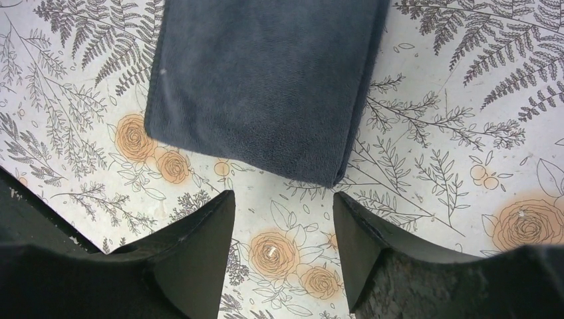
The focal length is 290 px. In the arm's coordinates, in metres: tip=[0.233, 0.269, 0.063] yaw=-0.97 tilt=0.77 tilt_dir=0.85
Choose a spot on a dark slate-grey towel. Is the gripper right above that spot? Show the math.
Dark slate-grey towel: at (263, 64)
Spot straight below the gripper: (302, 176)
Gap right in the image ≈ -0.026 m
Gap up in the image ≈ 0.076 m
Image right, in the arm's axes = (cos(yaw), sin(yaw)) = (cos(-0.97), sin(-0.97)) = (0.565, -0.825)
Image up, in the arm's axes = (-sin(yaw), cos(yaw)) = (0.825, 0.565)
Move = gap right × image right + gap up × image up = -0.026 × (0.565, -0.825) + 0.076 × (0.825, 0.565) = (0.048, 0.064) m
Goal = tip + move = (0.233, 0.269) + (0.048, 0.064) = (0.281, 0.333) m
Distance to move = √(0.048² + 0.064²) = 0.080 m
Lined up (within 0.02 m)? 0.080 ≥ 0.02, so no
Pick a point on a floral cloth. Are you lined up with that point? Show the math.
Floral cloth: at (455, 172)
Spot straight below the gripper: (302, 176)
Gap right in the image ≈ 0.099 m
Gap up in the image ≈ 0.005 m
Image right, in the arm's axes = (cos(yaw), sin(yaw)) = (cos(-0.97), sin(-0.97)) = (0.565, -0.825)
Image up, in the arm's axes = (-sin(yaw), cos(yaw)) = (0.825, 0.565)
Move = gap right × image right + gap up × image up = 0.099 × (0.565, -0.825) + 0.005 × (0.825, 0.565) = (0.060, -0.079) m
Goal = tip + move = (0.233, 0.269) + (0.060, -0.079) = (0.293, 0.190) m
Distance to move = √(0.060² + (-0.079)²) = 0.099 m
Lined up (within 0.02 m)? 0.099 ≥ 0.02, so no
